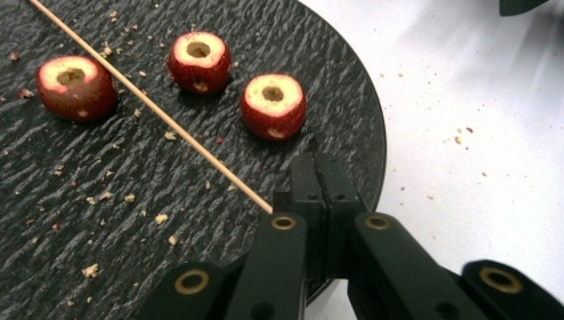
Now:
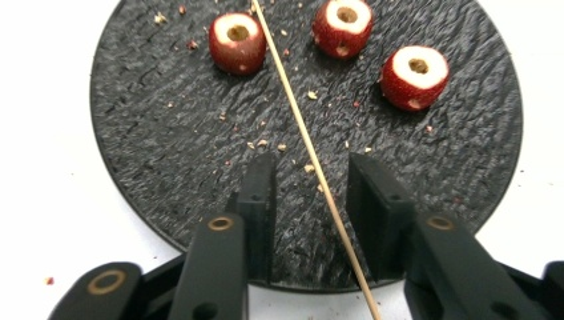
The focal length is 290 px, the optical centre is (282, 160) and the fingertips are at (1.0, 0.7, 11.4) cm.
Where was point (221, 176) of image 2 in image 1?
[42, 246]
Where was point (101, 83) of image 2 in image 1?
out of view
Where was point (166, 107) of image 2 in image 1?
out of view
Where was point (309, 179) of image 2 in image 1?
[161, 231]
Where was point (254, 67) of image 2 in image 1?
[100, 112]
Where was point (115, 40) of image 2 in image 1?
out of view
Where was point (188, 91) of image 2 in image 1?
[14, 146]
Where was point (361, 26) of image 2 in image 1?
[212, 59]
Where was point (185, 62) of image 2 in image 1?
[15, 113]
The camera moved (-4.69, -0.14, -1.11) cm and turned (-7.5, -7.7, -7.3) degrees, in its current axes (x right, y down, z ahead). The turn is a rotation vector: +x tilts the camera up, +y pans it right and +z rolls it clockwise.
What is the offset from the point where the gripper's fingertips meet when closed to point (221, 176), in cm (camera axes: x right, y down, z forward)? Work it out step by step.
Same point in image 1: (42, 246)
Lens distortion: small
With the camera's turn undone = (42, 246) rotated by (7.5, 7.7, 7.3) degrees = (100, 175)
Parallax in x = 100 - 221 = -121 px
Pixels from centre = 100 - 282 = -182 px
Depth = (focal length · move right - pixels from centre · move ahead) / parallax = (290 · (-4.69) - (-182) · (-1.11)) / (-121) = (-1360.1 - 202.02) / (-121) = -1562.12 / (-121) = 12.9 cm
Right of the camera = (x - centre x) · depth / focal length = (221 - 282) · 12.9 / 290 = -2.7 cm
Down from the camera = (y - centre y) · depth / focal length = (176 - 160) · 12.9 / 290 = 0.7 cm
Offset = (right, down, depth) - fingertips = (-2.7, 0.7, 12.9) - (1.0, 0.7, 11.4) = (-3.7, 0.0, 1.5) cm
Is that point where the fingertips would close? maybe
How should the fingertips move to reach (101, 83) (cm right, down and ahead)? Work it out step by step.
Same point in image 1: out of view, so can't triangulate
Estimated depth ≈ 13.1 cm
Right of the camera = (x - centre x) · depth / focal length = (101 - 282) · 13.1 / 290 = -8.2 cm
Down from the camera = (y - centre y) · depth / focal length = (83 - 160) · 13.1 / 290 = -3.5 cm
Offset = (right, down, depth) - fingertips = (-8.2, -3.5, 13.1) - (1.0, 0.7, 11.4) = (-9.2, -4.2, 1.7) cm
Is that point where the fingertips would close? no
